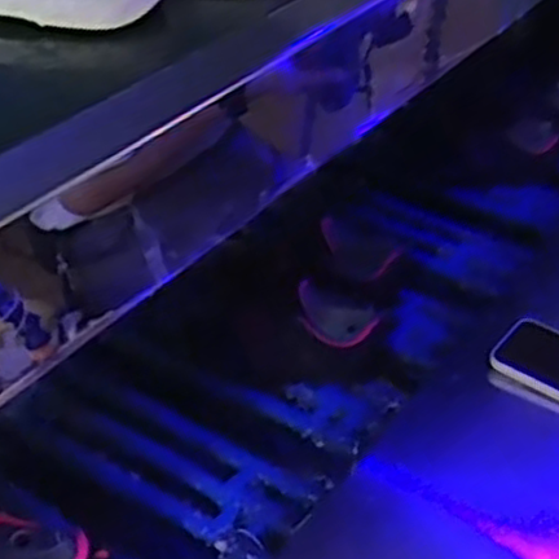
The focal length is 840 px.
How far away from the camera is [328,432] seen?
31.10 inches

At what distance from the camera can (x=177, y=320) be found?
0.950 m

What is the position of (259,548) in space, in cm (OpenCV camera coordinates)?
(-1.8, 22.8, 69.8)

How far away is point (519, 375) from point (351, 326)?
173mm

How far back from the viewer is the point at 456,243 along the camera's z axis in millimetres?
1032

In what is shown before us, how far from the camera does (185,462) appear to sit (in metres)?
0.778

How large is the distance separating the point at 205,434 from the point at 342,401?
134 millimetres

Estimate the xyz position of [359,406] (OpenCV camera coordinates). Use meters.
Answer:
(0.077, 0.124, 0.808)

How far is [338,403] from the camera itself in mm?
815

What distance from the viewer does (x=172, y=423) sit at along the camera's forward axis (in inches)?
32.20

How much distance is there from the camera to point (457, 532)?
2.086 feet

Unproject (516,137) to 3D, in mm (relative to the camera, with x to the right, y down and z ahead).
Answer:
(314, -184, 1119)

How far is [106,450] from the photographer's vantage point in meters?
0.808

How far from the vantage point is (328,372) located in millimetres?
836
